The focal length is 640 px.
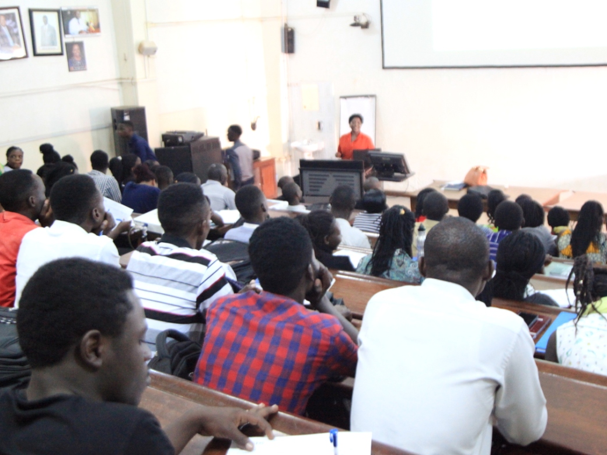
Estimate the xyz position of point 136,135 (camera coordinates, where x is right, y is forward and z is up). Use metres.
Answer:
(-1.81, 7.01, 1.00)

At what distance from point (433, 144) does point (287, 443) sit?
7.48m

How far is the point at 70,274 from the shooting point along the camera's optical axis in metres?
1.03

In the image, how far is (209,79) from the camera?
8565 millimetres

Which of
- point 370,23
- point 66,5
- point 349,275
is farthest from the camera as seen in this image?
point 370,23

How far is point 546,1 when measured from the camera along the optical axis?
284 inches

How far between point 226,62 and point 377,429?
7998 millimetres

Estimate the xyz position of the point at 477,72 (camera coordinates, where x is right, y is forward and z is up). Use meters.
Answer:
(2.13, 7.81, 1.91)

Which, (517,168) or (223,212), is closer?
(223,212)

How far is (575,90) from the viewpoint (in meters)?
7.23

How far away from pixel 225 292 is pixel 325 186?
3431mm

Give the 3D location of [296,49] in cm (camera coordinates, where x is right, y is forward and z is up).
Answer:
(-9, 912, 253)

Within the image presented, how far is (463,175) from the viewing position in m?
8.18

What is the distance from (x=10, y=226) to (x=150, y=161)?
3.65 meters

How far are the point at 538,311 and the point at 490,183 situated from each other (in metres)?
5.93

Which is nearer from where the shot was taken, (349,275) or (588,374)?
(588,374)

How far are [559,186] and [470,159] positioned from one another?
1.13 metres

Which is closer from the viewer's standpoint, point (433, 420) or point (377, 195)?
point (433, 420)

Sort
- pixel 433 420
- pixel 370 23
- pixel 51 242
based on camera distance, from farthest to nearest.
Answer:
pixel 370 23 > pixel 51 242 > pixel 433 420

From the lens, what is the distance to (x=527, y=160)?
7.70 meters

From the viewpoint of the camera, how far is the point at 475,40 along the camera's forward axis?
25.3 feet

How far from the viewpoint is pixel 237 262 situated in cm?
280

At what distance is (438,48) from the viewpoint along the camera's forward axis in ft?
26.3
